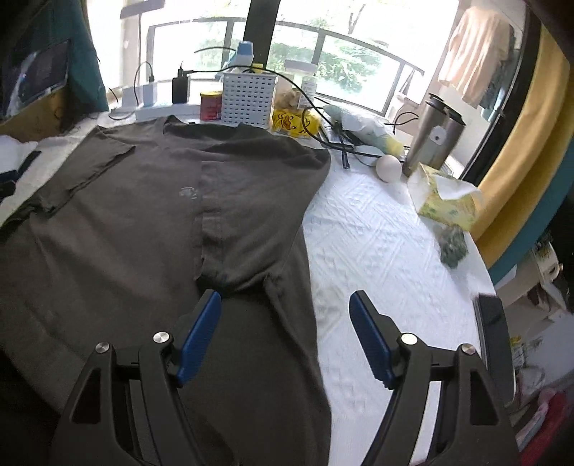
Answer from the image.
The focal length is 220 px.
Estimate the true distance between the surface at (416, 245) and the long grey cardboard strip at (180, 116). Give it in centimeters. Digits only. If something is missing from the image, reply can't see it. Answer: can't see it
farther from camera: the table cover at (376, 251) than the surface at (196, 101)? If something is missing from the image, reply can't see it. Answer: Nope.
